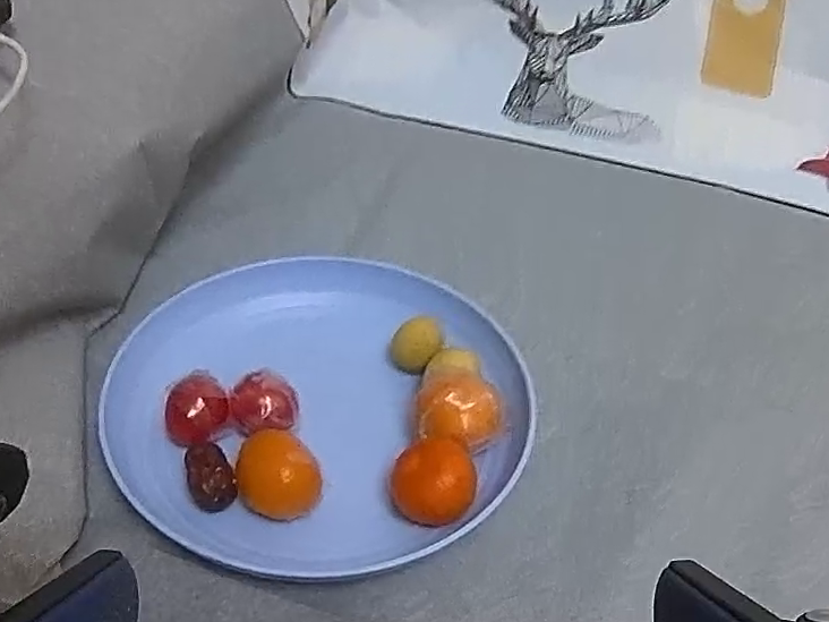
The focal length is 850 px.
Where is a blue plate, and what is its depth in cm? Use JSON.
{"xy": [319, 320], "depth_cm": 44.6}
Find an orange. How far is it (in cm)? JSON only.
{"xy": [433, 478], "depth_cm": 34.7}
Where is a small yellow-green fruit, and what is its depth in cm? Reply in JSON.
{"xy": [419, 340], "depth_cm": 42.0}
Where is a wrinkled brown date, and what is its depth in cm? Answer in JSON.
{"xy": [206, 468], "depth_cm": 35.7}
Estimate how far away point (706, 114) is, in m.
0.628
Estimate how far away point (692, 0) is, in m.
0.624
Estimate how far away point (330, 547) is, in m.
0.349
